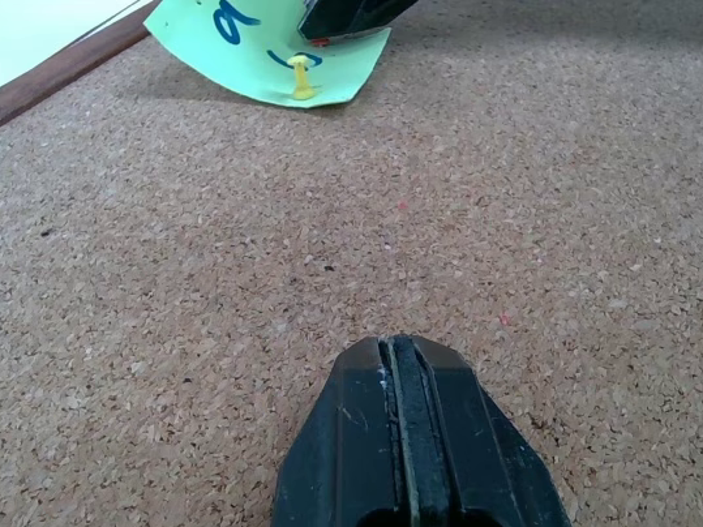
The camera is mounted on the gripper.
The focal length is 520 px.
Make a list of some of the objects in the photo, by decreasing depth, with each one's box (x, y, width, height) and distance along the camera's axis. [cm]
1. green paper note: [146, 0, 244, 108], 18.4 cm
2. yellow push pin: [287, 55, 29, 45], 17.6 cm

